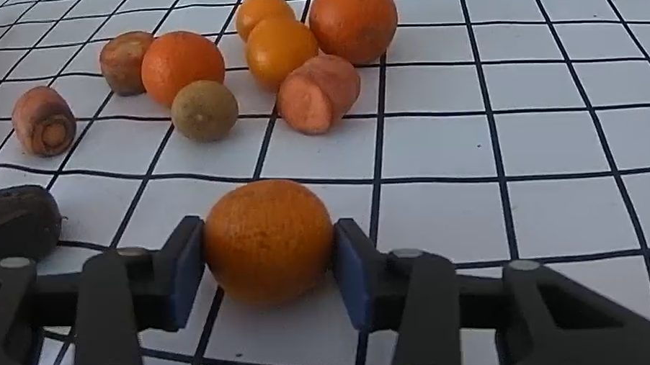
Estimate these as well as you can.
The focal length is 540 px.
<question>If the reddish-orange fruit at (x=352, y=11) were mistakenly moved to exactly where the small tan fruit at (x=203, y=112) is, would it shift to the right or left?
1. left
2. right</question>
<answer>1. left</answer>
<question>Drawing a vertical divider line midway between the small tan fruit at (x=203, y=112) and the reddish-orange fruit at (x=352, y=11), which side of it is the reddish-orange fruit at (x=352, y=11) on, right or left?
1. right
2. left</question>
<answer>1. right</answer>
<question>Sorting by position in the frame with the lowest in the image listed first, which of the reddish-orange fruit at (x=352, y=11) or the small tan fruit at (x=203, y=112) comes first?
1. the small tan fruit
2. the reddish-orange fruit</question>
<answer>1. the small tan fruit</answer>
